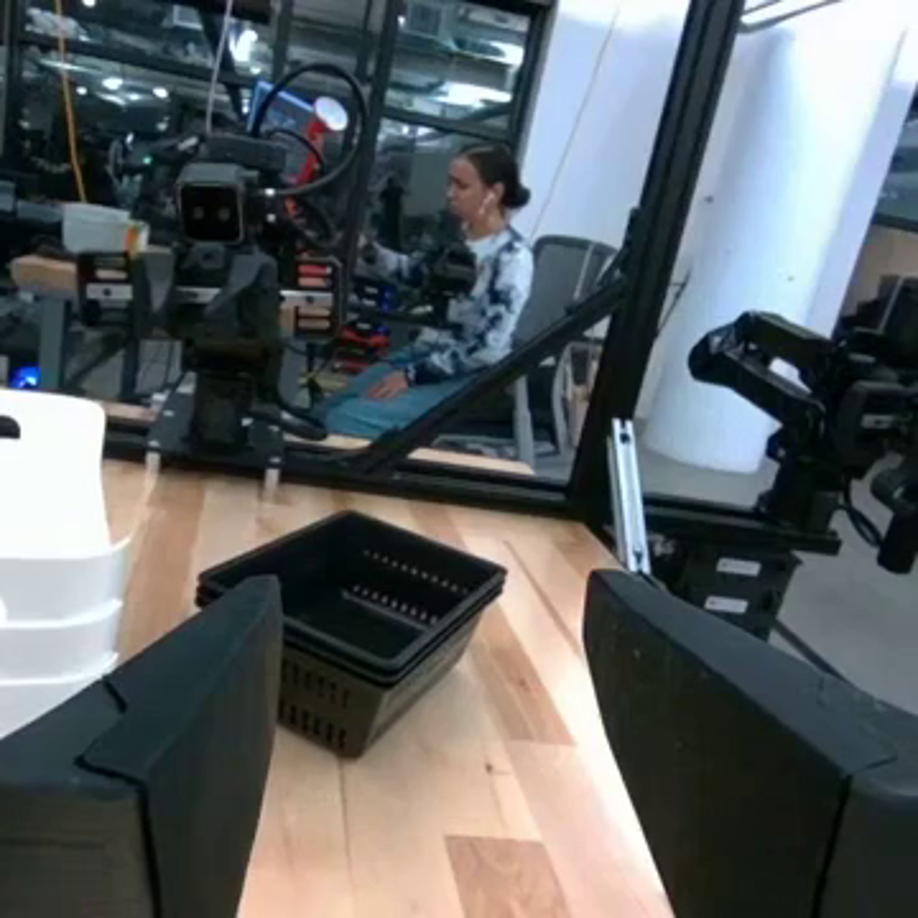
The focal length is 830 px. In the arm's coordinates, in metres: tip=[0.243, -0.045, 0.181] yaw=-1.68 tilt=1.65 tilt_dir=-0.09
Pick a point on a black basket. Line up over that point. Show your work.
Black basket: pixel (388, 595)
Spot straight below the gripper: below the image
Gap right in the image ≈ 0.041 m
Gap up in the image ≈ 0.381 m
Image right, in the arm's axes = (cos(yaw), sin(yaw)) = (cos(-1.68), sin(-1.68)) = (-0.109, -0.994)
Image up, in the arm's axes = (-sin(yaw), cos(yaw)) = (0.994, -0.109)
Move = gap right × image right + gap up × image up = 0.041 × (-0.109, -0.994) + 0.381 × (0.994, -0.109) = (0.374, -0.082) m
New position = tip + move = (0.243, -0.045) + (0.374, -0.082) = (0.617, -0.127) m
Length of the move = √(0.374² + (-0.082)²) = 0.383 m
Lined up to begin with (within 0.02 m)? 0.383 ≥ 0.02, so no
